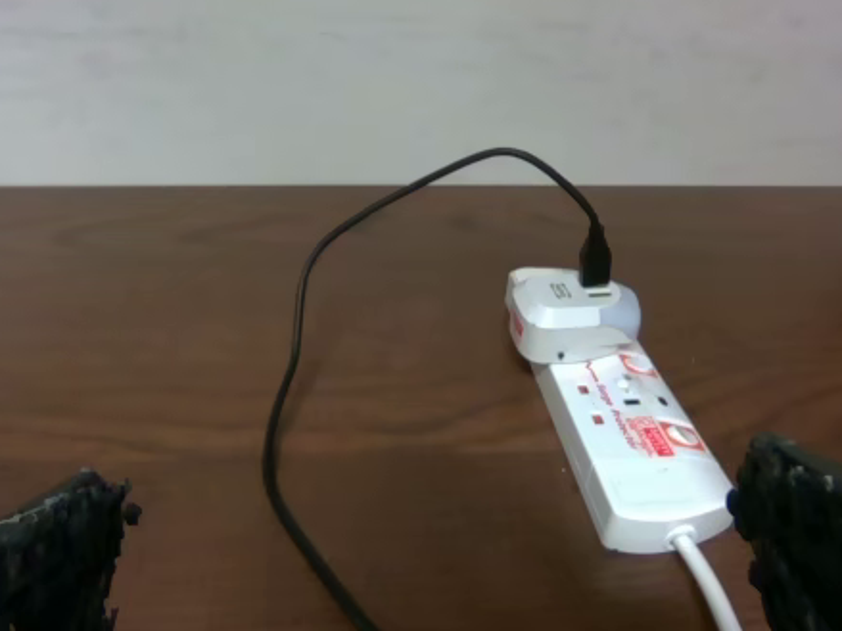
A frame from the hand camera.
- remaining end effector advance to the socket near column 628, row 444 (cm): 16
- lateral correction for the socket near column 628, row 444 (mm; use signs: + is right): +106
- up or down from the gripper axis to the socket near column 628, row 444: down
